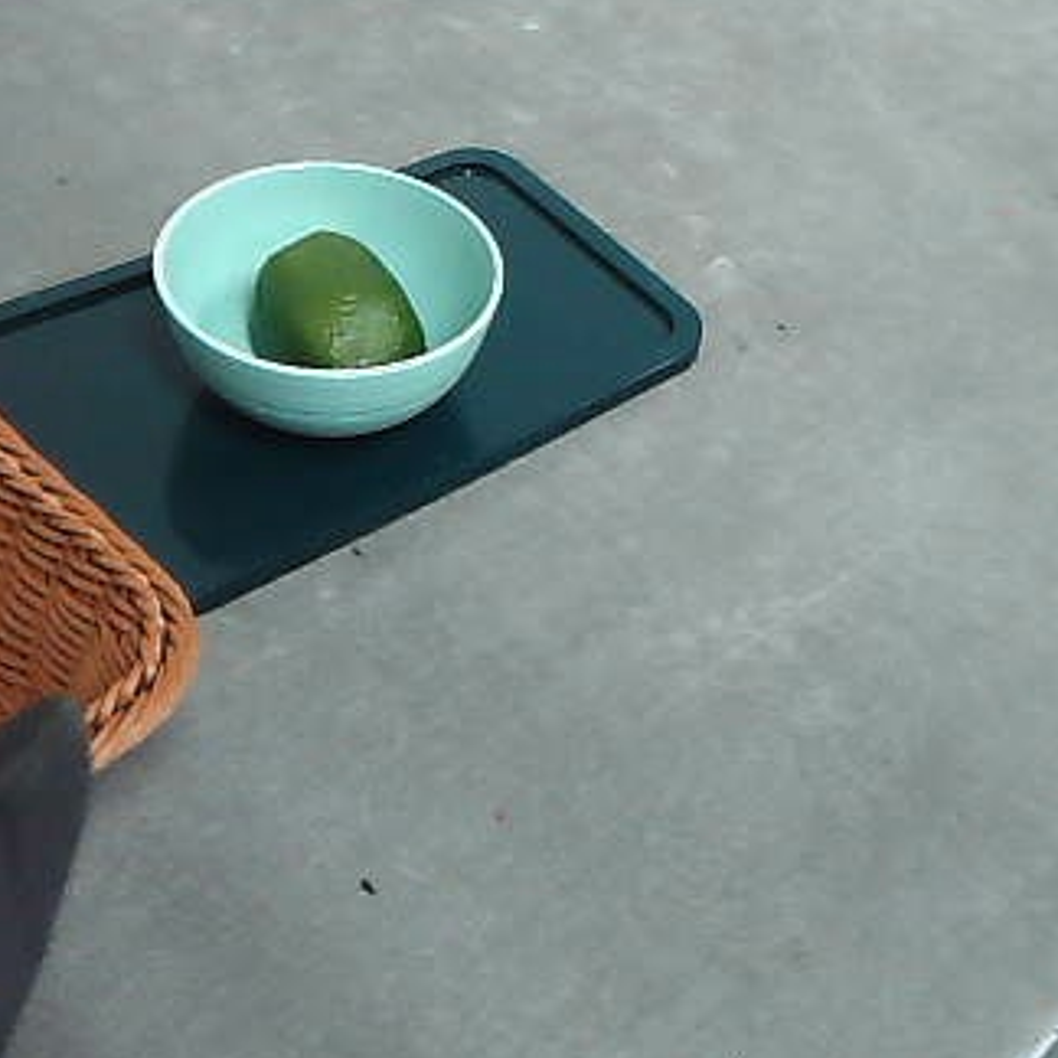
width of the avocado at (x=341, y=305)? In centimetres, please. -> Approximately 5.7cm
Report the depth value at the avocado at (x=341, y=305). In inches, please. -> Approximately 21.0in
